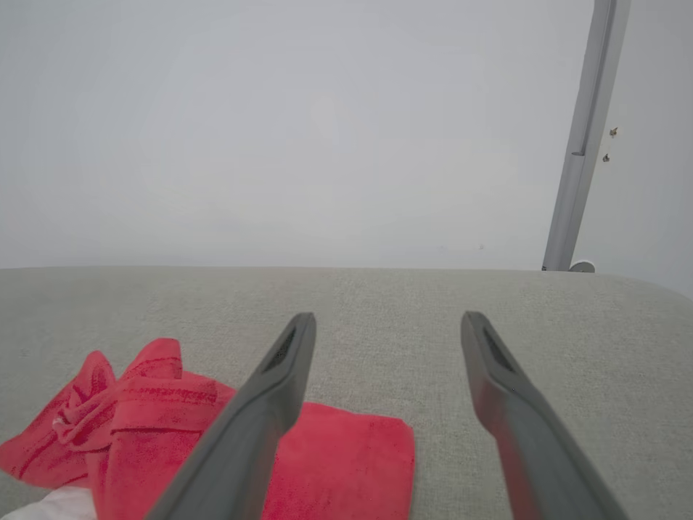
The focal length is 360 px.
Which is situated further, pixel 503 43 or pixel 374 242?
pixel 374 242

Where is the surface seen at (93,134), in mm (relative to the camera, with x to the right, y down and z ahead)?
(-412, -205, 611)

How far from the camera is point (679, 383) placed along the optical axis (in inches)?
9.75

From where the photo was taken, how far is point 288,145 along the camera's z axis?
56.4cm

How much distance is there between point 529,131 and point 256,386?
54.0 cm

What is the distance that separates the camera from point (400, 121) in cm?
51.6

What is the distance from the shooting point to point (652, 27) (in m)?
0.408

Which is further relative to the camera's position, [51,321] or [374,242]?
[374,242]

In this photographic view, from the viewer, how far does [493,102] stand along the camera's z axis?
48.1 cm

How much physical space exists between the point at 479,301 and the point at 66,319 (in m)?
0.437

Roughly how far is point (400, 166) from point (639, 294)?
35.1cm

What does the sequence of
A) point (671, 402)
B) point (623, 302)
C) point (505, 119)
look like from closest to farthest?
point (671, 402), point (623, 302), point (505, 119)

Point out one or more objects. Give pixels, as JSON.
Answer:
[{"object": "garment", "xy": [342, 465]}]

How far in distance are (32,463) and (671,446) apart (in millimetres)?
383

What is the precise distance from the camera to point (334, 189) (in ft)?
1.922

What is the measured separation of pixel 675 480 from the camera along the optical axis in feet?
0.624

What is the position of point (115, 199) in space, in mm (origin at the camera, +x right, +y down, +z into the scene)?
(-408, -107, 665)

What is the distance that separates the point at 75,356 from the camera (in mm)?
340
